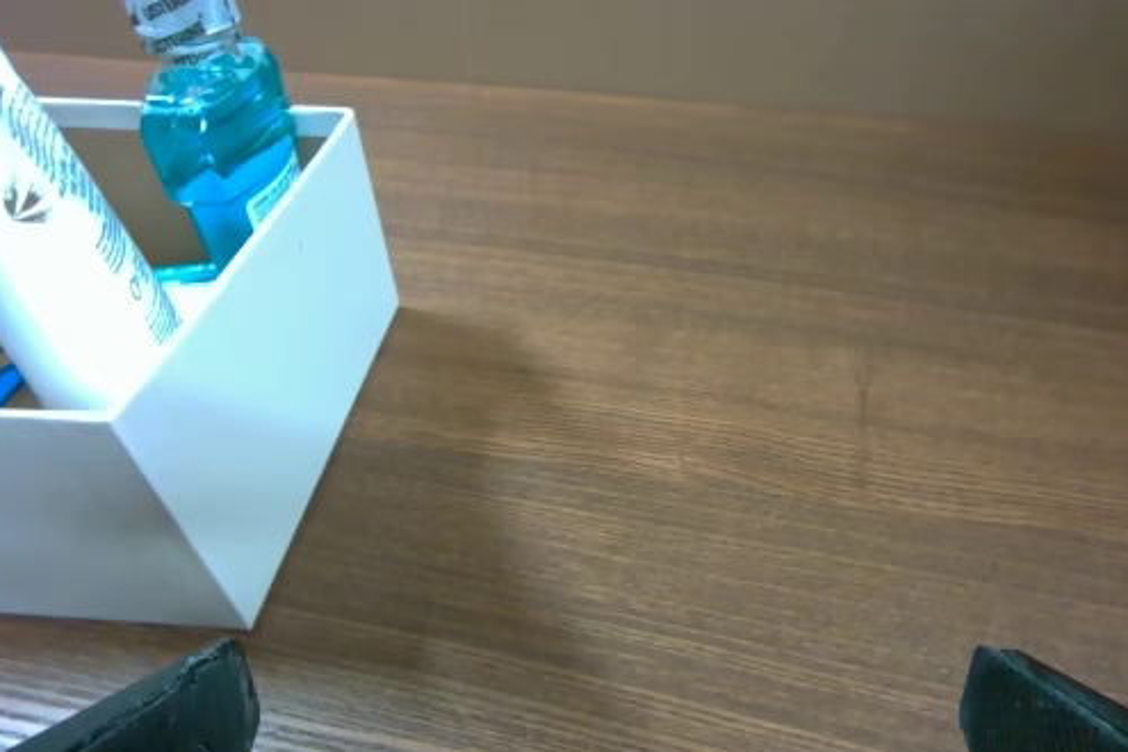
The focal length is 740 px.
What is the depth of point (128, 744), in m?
0.070
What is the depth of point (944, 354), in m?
0.363
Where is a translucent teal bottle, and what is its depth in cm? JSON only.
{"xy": [217, 133], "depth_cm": 24.7}
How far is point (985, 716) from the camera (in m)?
0.091
